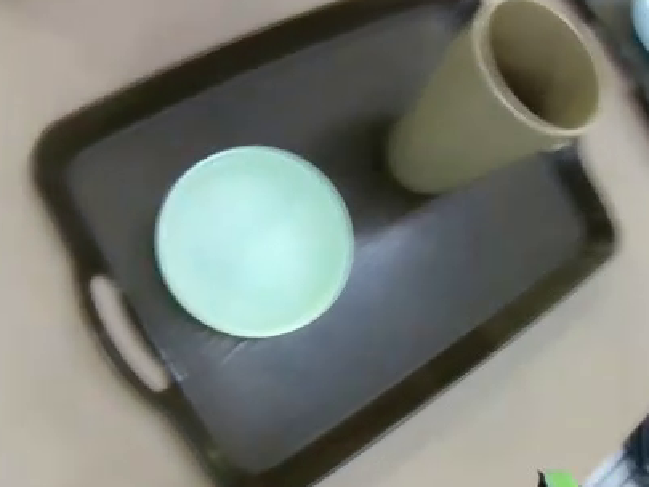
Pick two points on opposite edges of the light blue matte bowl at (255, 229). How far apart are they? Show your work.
Physical size: about 12.8 cm
Edges: (254, 146), (254, 337)
Size in pixels = 337 - 146 = 191 px
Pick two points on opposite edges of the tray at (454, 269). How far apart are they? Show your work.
Physical size: about 29.9 cm
Edges: (209, 52), (437, 392)
Size in pixels = sqrt((437 - 209)^2 + (392 - 52)^2) = 409 px
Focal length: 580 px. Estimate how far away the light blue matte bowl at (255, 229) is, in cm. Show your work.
Distance = focal length * physical size / size in pixels = 580 * 12.8 / 191 = 38.9 cm
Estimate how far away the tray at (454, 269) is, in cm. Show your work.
Distance = focal length * physical size / size in pixels = 580 * 29.9 / 409 = 42.4 cm
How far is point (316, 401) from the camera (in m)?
0.40
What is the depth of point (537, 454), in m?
0.49
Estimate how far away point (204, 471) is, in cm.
36.5
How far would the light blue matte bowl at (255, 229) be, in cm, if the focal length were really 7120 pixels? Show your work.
Distance = focal length * physical size / size in pixels = 7120 * 12.8 / 191 = 477.2 cm
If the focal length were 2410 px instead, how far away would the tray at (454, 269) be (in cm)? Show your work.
Distance = focal length * physical size / size in pixels = 2410 * 29.9 / 409 = 176.2 cm
